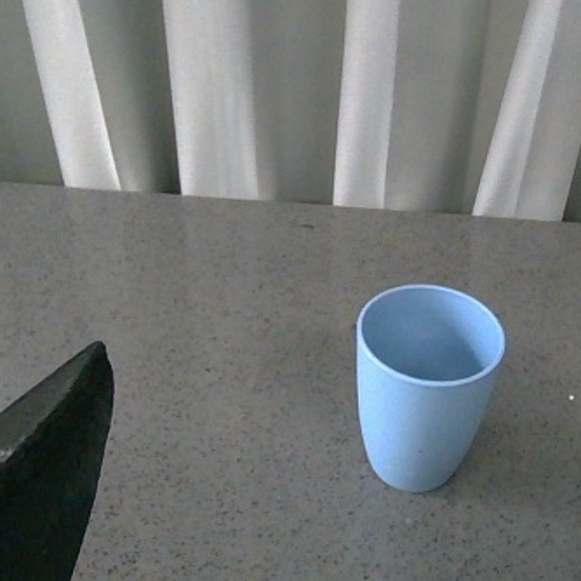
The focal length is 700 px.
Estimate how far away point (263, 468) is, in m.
0.413
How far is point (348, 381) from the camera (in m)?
0.475
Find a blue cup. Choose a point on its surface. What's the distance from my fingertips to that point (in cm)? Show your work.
Where the fingertips would meet: pixel (390, 368), depth: about 10.2 cm
Blue cup: pixel (427, 385), depth: about 33.5 cm
Forward = object depth - fingertip depth = 33.5 - 10.2 = 23.3 cm
Right of the fingertips: about 3.8 cm
Down from the fingertips: about 5.7 cm
Distance = sqrt(forward^2 + right^2 + down^2) = sqrt(23.3^2 + 3.8^2 + 5.7^2) = 24.3 cm
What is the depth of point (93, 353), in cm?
9.5
